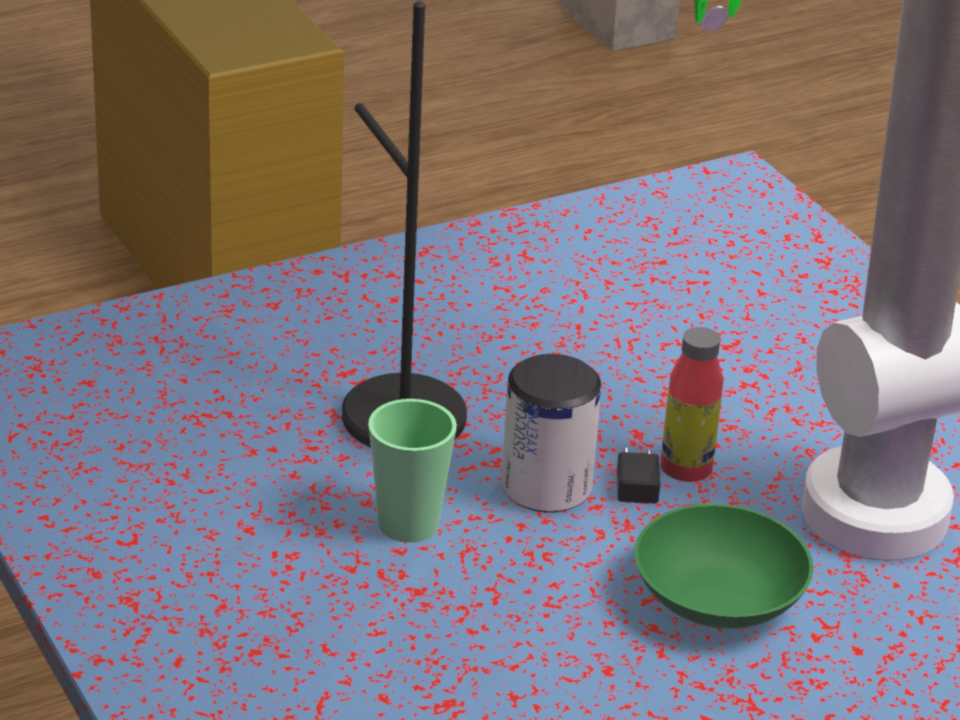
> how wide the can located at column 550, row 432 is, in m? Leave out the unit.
0.07
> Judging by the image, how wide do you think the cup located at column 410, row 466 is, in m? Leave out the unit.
0.06
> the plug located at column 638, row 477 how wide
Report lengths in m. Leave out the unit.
0.03
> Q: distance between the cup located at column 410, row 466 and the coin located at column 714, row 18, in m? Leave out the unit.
0.48
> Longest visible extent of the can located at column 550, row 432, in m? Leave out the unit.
0.13
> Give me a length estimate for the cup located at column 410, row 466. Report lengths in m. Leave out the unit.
0.11
